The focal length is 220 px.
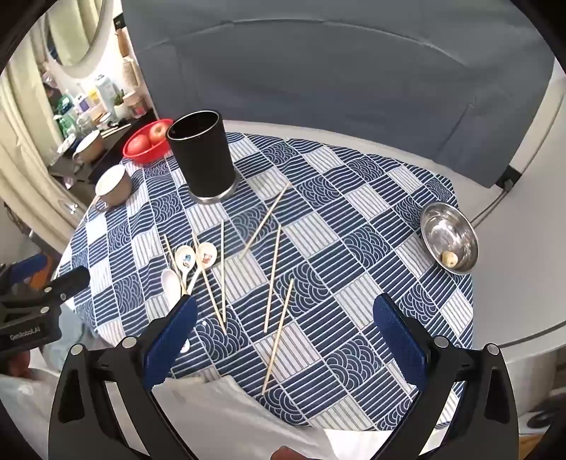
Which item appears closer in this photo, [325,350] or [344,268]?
[325,350]

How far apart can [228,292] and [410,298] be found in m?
0.316

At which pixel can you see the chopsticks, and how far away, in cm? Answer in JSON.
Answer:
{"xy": [272, 279], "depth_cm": 34.9}

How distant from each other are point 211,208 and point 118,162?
1.470 feet

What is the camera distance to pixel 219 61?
415 mm

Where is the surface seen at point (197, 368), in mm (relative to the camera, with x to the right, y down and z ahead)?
(-135, 210, 278)

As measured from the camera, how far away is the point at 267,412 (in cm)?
24.0

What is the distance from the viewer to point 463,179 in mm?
473

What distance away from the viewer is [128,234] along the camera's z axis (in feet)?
1.327

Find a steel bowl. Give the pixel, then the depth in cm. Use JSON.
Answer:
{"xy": [449, 237], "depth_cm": 37.4}

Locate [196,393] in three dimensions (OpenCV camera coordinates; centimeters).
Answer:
(-13.0, 23.8, 24.6)

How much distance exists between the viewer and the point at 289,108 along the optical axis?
1.679ft

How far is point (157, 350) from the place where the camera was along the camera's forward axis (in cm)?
6.4

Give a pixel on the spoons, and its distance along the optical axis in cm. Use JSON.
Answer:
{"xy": [191, 261], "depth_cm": 36.7}

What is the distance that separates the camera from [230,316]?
12.75 inches

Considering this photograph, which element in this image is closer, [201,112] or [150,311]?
[150,311]

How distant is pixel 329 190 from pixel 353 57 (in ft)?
1.034

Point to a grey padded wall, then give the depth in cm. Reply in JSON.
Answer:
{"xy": [336, 71], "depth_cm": 38.1}

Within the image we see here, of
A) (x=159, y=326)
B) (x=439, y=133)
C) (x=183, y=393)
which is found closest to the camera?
(x=159, y=326)

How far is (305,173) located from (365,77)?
278 mm

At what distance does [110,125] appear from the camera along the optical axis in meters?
0.545
